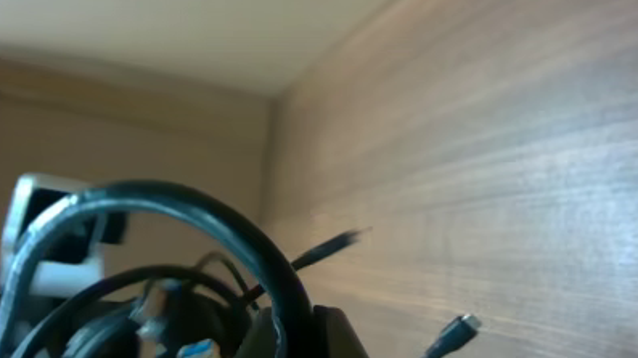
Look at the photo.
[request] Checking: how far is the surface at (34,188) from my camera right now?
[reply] 27.9 centimeters.
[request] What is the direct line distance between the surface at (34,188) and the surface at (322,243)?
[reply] Looks like 53.7 centimeters.
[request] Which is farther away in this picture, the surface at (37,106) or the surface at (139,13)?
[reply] It's the surface at (37,106).
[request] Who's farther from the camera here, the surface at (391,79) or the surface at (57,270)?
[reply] It's the surface at (391,79).
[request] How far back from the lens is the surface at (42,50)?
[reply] Approximately 98.7 centimeters.
